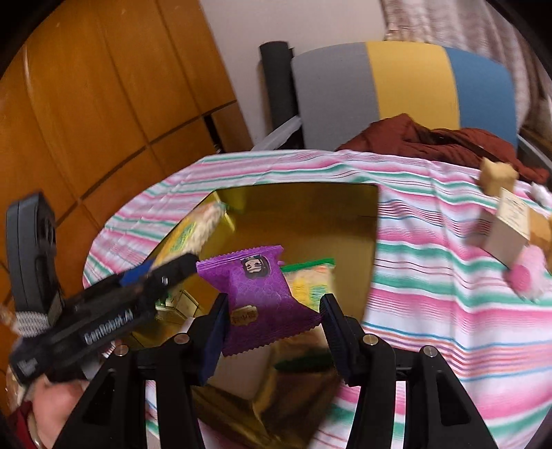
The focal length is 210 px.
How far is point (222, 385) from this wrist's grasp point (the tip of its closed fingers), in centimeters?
10.3

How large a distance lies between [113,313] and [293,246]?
0.213 meters

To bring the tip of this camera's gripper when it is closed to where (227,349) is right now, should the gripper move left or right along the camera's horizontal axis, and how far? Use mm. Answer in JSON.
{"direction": "left", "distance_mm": 24}

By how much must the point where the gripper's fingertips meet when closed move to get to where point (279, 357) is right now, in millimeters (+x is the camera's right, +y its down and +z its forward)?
(3, 57, 25)

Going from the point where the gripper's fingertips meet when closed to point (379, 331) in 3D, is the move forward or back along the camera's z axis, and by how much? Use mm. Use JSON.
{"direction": "forward", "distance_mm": 27}

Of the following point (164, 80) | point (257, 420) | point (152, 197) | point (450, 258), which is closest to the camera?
point (257, 420)

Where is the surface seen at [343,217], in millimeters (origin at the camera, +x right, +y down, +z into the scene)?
(92, -34, 273)

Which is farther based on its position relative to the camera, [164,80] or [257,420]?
[164,80]

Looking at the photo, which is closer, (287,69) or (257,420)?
(257,420)

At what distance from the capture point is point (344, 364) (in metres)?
0.067

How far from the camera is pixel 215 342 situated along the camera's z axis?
7.8 cm

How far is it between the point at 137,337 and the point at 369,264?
11.57 inches

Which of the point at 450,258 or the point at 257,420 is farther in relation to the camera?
the point at 450,258

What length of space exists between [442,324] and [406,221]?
138 millimetres

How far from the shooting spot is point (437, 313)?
0.140 metres

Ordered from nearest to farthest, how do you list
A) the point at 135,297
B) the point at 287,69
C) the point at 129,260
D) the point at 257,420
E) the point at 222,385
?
the point at 135,297, the point at 257,420, the point at 222,385, the point at 129,260, the point at 287,69

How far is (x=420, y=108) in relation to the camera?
1.936ft

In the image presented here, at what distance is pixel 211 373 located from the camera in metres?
0.068

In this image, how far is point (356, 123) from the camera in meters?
0.777

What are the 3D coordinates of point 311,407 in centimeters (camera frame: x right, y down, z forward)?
(2.8, 12.6, 12.5)

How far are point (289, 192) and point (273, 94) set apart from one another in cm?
97.8

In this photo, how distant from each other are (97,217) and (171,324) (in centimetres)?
66.4

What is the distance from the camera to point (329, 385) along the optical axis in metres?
0.135

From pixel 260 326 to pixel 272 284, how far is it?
23 millimetres

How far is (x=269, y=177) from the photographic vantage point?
431mm

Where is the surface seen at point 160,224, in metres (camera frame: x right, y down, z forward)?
(-0.270, -0.042, 0.450)

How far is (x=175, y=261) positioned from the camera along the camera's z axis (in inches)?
5.90
